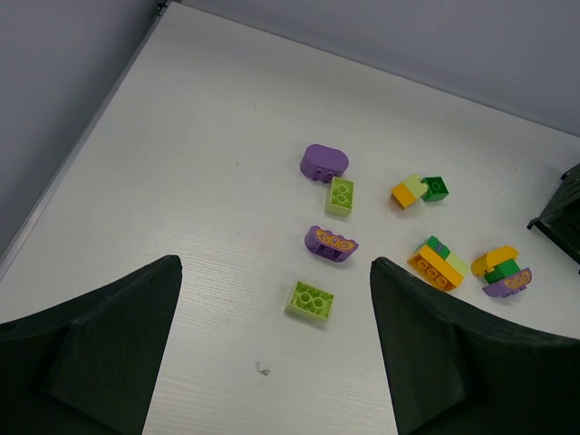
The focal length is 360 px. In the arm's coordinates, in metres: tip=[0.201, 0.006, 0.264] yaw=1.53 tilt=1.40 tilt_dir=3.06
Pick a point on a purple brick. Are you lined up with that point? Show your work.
Purple brick: pixel (323, 162)
Where the gripper would land if it went straight down: (224, 357)
Offset right in the image ≈ 0.107 m
Offset up in the image ≈ 0.250 m
Image right, in the arm's axes = (cos(yaw), sin(yaw)) = (cos(1.53), sin(1.53)) = (0.041, 0.999)
Image up, in the arm's axes = (-sin(yaw), cos(yaw)) = (-0.999, 0.041)
Move = offset right × image right + offset up × image up = 0.107 × (0.041, 0.999) + 0.250 × (-0.999, 0.041) = (-0.245, 0.117) m
New position = tip + move = (0.201, 0.006) + (-0.245, 0.117) = (-0.044, 0.123) m
Distance to move = √((-0.245)² + 0.117²) = 0.272 m
Lined up (within 0.02 m)? 0.272 ≥ 0.02, so no
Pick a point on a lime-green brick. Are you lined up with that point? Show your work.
Lime-green brick: pixel (341, 189)
Where the gripper would land if it went straight down: (224, 357)
Offset right in the image ≈ 0.136 m
Offset up in the image ≈ 0.219 m
Image right, in the arm's axes = (cos(yaw), sin(yaw)) = (cos(1.53), sin(1.53)) = (0.041, 0.999)
Image up, in the arm's axes = (-sin(yaw), cos(yaw)) = (-0.999, 0.041)
Move = offset right × image right + offset up × image up = 0.136 × (0.041, 0.999) + 0.219 × (-0.999, 0.041) = (-0.213, 0.145) m
New position = tip + move = (0.201, 0.006) + (-0.213, 0.145) = (-0.012, 0.151) m
Distance to move = √((-0.213)² + 0.145²) = 0.258 m
Lined up (within 0.02 m)? 0.258 ≥ 0.02, so no
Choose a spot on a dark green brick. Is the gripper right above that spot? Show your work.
Dark green brick: pixel (438, 190)
Where the gripper would land if it went straight down: (224, 357)
Offset right in the image ≈ 0.288 m
Offset up in the image ≈ 0.241 m
Image right, in the arm's axes = (cos(yaw), sin(yaw)) = (cos(1.53), sin(1.53)) = (0.041, 0.999)
Image up, in the arm's axes = (-sin(yaw), cos(yaw)) = (-0.999, 0.041)
Move = offset right × image right + offset up × image up = 0.288 × (0.041, 0.999) + 0.241 × (-0.999, 0.041) = (-0.229, 0.298) m
New position = tip + move = (0.201, 0.006) + (-0.229, 0.298) = (-0.028, 0.304) m
Distance to move = √((-0.229)² + 0.298²) = 0.376 m
Lined up (within 0.02 m)? 0.376 ≥ 0.02, so no
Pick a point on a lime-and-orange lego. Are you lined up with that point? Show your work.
Lime-and-orange lego: pixel (439, 274)
Where the gripper would land if it went straight down: (224, 357)
Offset right in the image ≈ 0.261 m
Offset up in the image ≈ 0.108 m
Image right, in the arm's axes = (cos(yaw), sin(yaw)) = (cos(1.53), sin(1.53)) = (0.041, 0.999)
Image up, in the arm's axes = (-sin(yaw), cos(yaw)) = (-0.999, 0.041)
Move = offset right × image right + offset up × image up = 0.261 × (0.041, 0.999) + 0.108 × (-0.999, 0.041) = (-0.097, 0.265) m
New position = tip + move = (0.201, 0.006) + (-0.097, 0.265) = (0.104, 0.271) m
Distance to move = √((-0.097)² + 0.265²) = 0.282 m
Lined up (within 0.02 m)? 0.282 ≥ 0.02, so no
